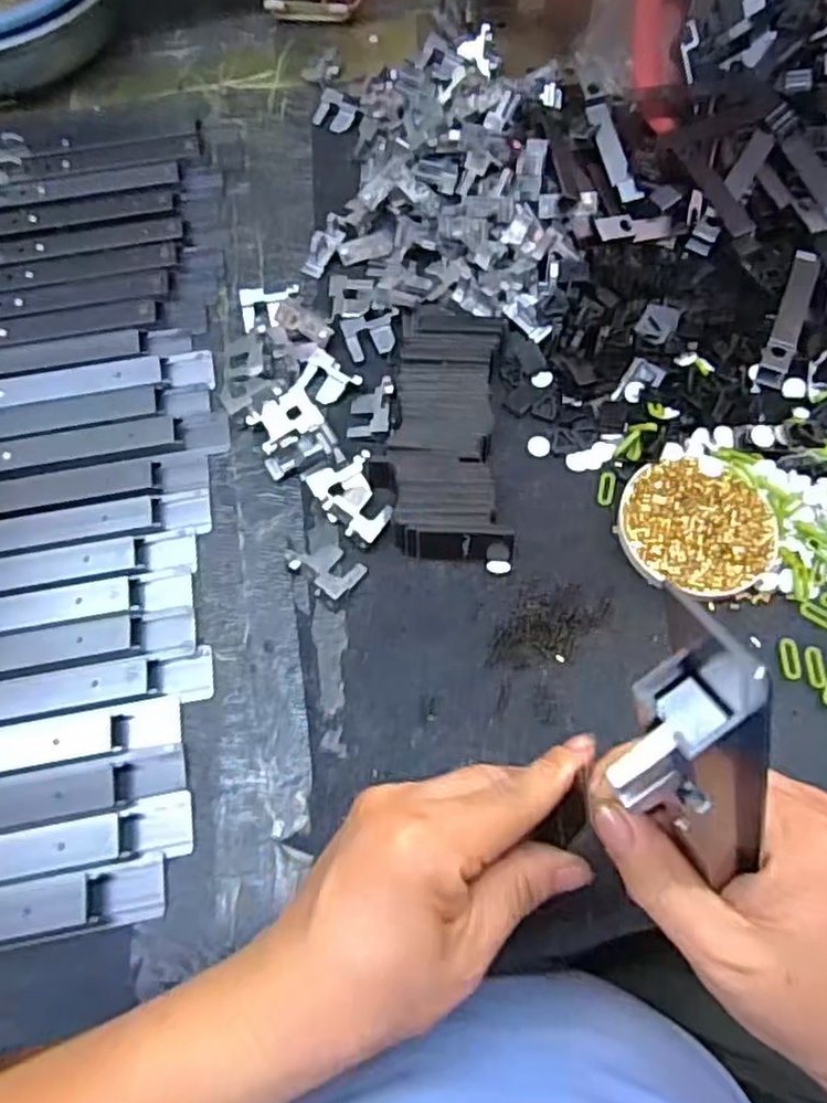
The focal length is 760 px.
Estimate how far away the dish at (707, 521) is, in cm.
39.0
